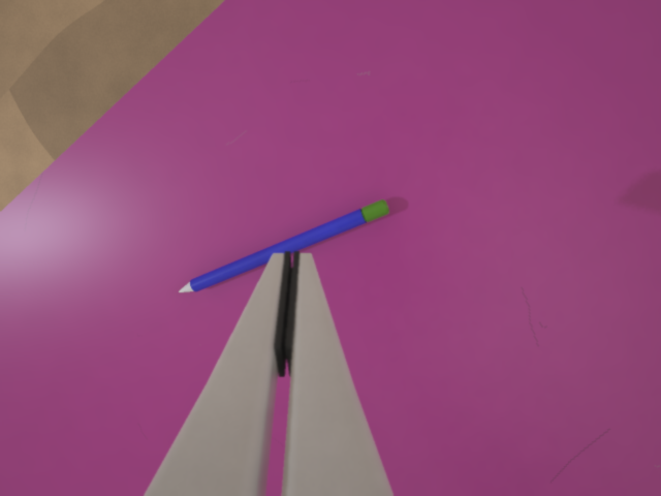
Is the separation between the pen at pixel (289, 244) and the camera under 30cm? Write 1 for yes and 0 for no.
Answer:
1
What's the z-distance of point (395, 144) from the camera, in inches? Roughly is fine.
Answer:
The depth is 7in.
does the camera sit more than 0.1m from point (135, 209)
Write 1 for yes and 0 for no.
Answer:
1
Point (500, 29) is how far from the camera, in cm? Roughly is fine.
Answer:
Looks like 16cm.
